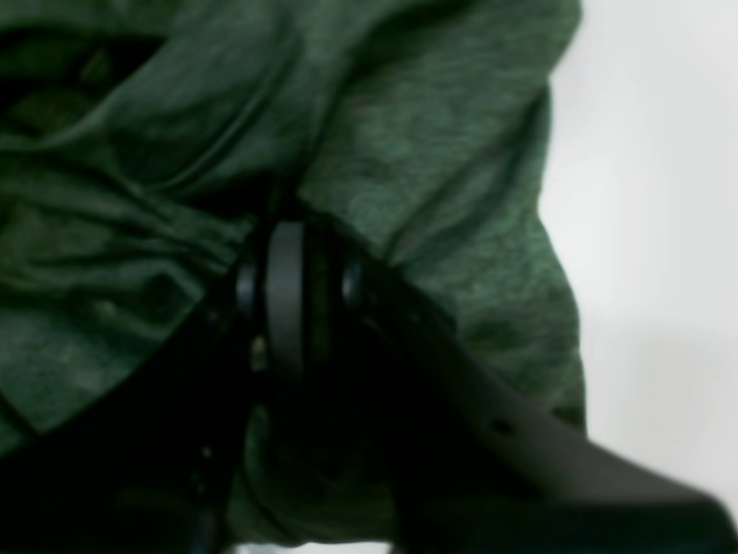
Operator: If I'm looking through this camera, how far away is the spot at <427, 149> (m)? Answer in JSON.
Robot: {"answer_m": 0.103}
Operator: Find the real distance, not the image one, between the spot at <433, 374> and the spot at <162, 254>. (Unit: m) Answer in JSON.
Robot: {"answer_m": 0.080}
Operator: What's the z-distance of the spot at <691, 25> from the camera (m)? Answer in JSON.
Robot: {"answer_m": 0.097}
Operator: Can you tell how far the spot at <646, 225> is from the camera (m)? Answer in JSON.
Robot: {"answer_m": 0.110}
Operator: Can you tell me which is farther away, the spot at <433, 374> or the spot at <728, 221>? Answer in JSON.
Robot: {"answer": "spot at <728, 221>"}
